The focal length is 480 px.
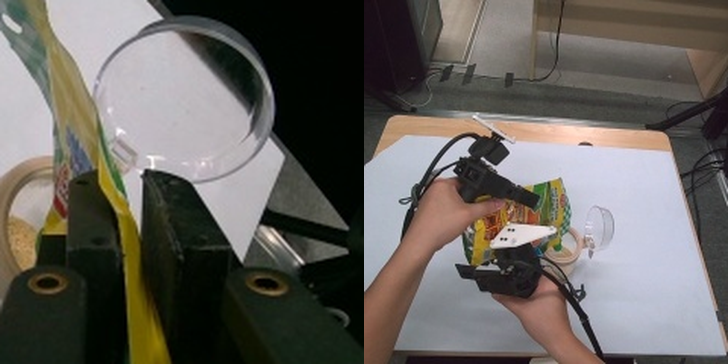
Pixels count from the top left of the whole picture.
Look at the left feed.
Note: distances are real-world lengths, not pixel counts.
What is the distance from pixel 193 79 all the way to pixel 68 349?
0.561 ft

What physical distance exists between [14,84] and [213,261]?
0.30 m

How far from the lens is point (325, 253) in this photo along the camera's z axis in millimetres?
1693

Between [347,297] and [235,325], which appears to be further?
[347,297]

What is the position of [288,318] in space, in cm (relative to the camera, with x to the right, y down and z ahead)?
(1.4, 1.9, 7.0)

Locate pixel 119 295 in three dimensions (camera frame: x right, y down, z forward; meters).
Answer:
(-0.011, 0.020, 0.083)

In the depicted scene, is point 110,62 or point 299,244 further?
point 299,244

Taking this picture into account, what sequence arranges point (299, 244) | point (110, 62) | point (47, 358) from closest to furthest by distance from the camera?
point (47, 358) < point (110, 62) < point (299, 244)

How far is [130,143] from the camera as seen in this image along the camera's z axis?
0.777ft

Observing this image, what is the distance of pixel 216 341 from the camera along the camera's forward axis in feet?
0.27

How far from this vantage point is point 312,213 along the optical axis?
67.12 inches

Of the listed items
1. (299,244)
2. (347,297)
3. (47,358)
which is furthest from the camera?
(299,244)

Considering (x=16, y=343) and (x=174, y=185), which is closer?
(x=16, y=343)

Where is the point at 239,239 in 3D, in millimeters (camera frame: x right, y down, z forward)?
(50, 53, 447)

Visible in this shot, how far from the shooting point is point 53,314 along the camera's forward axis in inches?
2.54

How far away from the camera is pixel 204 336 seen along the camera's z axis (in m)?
0.08

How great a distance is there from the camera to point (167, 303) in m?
0.08

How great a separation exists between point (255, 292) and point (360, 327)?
45.3 centimetres

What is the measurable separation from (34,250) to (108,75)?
0.459ft

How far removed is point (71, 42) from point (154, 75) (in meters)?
0.21

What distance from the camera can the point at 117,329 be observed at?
0.08 metres

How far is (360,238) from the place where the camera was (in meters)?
0.43

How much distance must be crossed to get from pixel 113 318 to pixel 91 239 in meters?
0.01
